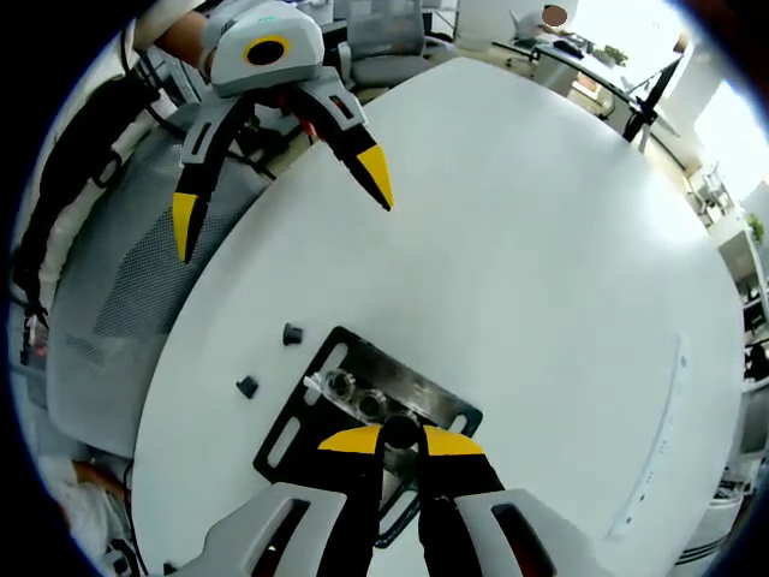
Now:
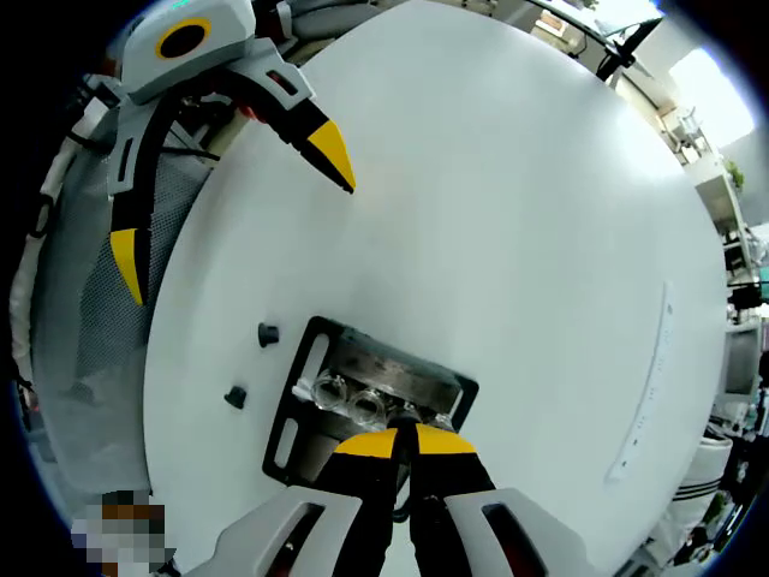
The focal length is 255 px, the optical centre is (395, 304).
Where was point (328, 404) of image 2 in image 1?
[335, 398]
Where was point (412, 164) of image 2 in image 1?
[445, 204]
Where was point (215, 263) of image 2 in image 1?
[256, 264]
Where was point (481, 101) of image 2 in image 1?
[512, 153]
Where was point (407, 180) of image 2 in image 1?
[439, 219]
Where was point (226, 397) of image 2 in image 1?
[238, 384]
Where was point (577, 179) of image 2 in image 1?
[597, 229]
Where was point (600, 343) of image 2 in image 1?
[612, 388]
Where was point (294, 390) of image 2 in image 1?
[306, 381]
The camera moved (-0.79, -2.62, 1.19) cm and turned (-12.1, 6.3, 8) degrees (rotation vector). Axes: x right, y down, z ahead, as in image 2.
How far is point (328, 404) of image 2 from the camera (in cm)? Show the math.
In image 1: (335, 398)
Lens distortion: too large to triangulate
Depth: about 13.5 cm
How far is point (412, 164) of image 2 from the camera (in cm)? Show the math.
In image 1: (445, 204)
Lens distortion: too large to triangulate
Depth: about 19.9 cm
